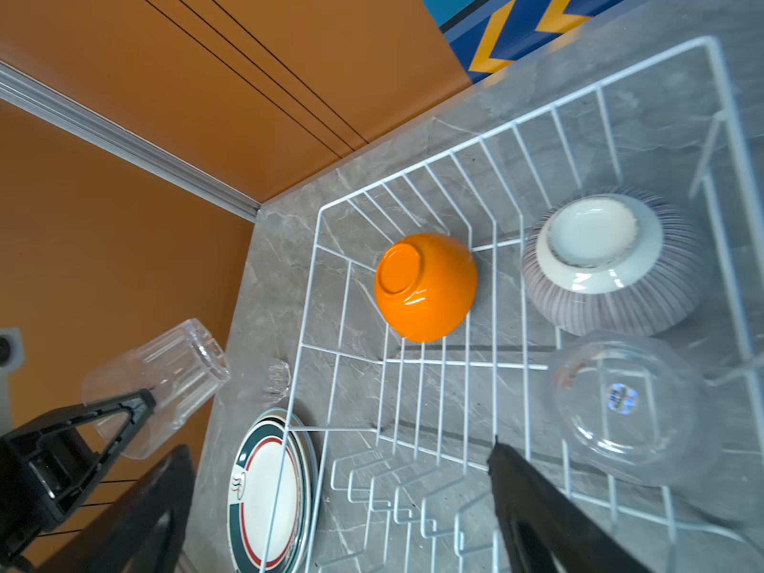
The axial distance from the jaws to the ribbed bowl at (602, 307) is 12.3 cm.
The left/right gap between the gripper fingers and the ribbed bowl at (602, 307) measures 18.1 cm to the right.
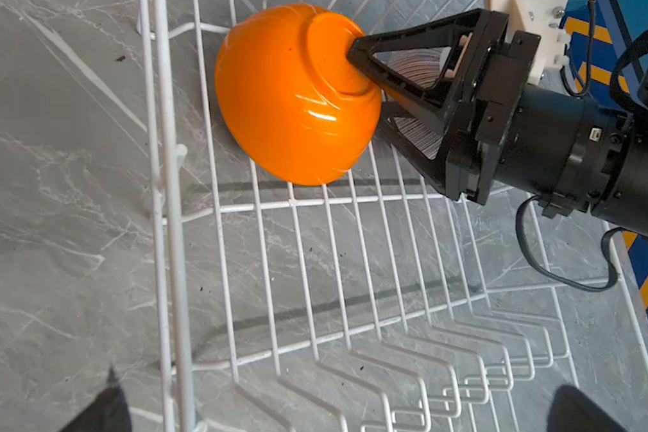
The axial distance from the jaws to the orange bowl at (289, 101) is 17.0 cm.
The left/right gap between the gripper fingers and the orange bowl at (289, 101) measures 2.7 cm to the left.
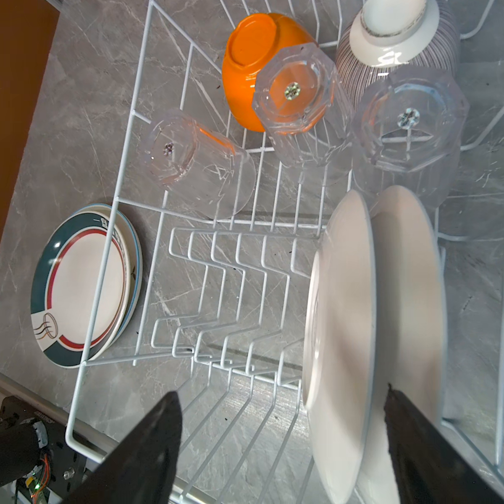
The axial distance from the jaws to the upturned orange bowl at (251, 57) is 26.1 cm.
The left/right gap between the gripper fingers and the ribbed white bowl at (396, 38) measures 9.2 cm to the right.
